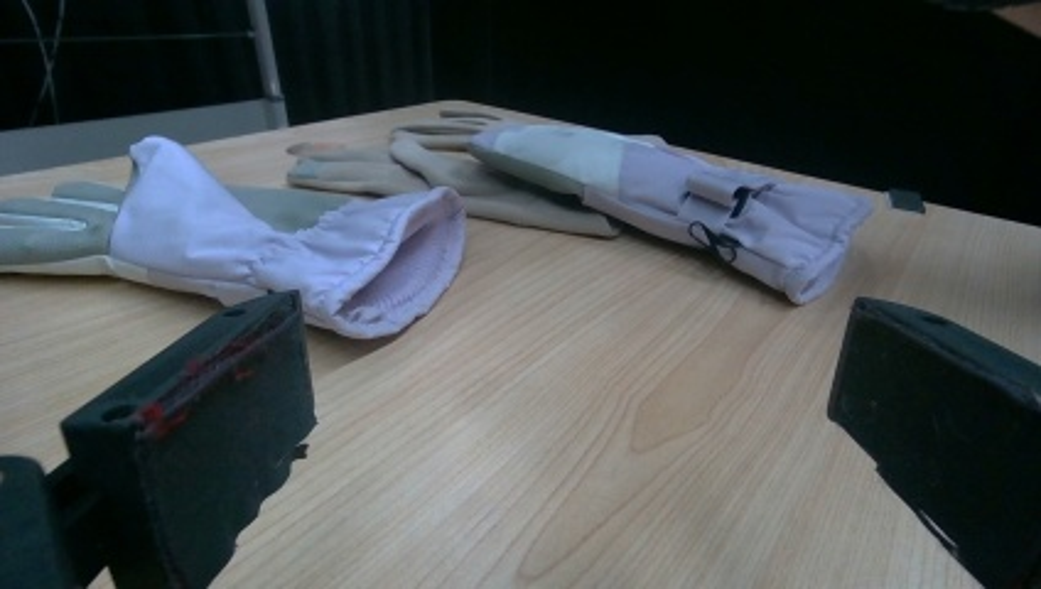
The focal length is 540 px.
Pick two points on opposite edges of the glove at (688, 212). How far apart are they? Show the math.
Physical span ≈ 22.4 cm
Opposite edges: (475, 156), (842, 254)
Apparent span = sqrt((842 - 475)^2 + (254 - 156)^2) = 380 px
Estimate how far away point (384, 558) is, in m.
0.141
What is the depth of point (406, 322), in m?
0.227
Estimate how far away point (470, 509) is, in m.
0.156
